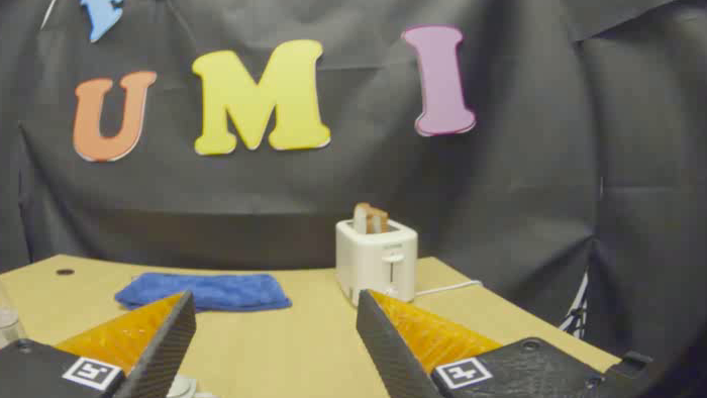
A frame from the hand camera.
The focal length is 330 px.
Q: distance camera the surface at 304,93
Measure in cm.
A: It's about 76.6 cm away.
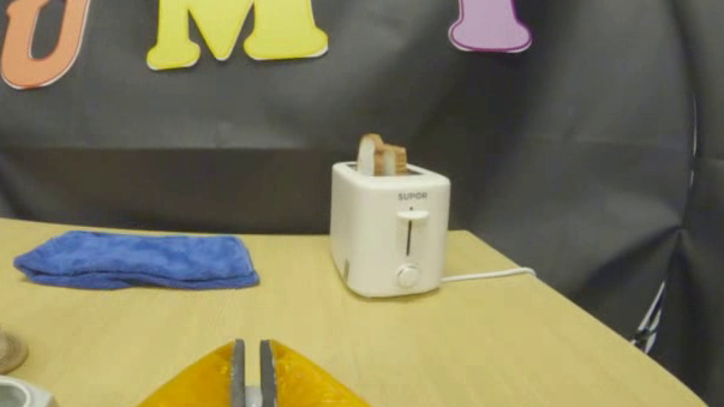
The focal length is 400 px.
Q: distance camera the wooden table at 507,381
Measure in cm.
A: It's about 29.6 cm away.
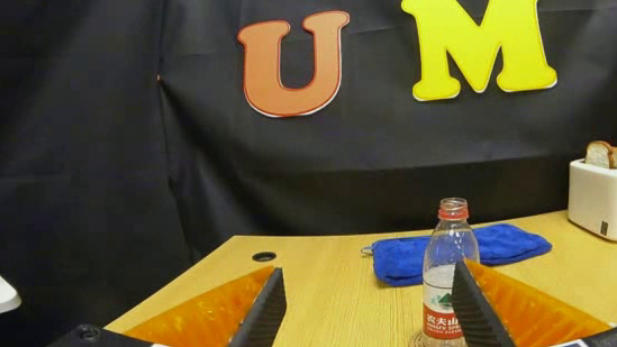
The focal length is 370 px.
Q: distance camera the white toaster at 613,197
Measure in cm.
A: It's about 45.5 cm away.
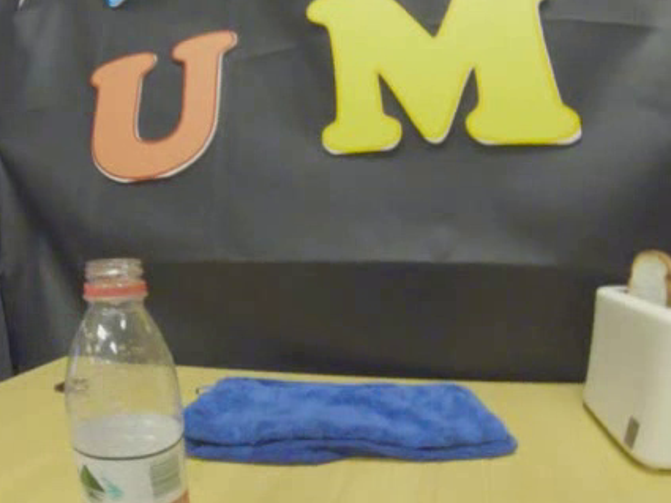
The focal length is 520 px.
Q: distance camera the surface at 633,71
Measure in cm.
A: It's about 56.2 cm away.
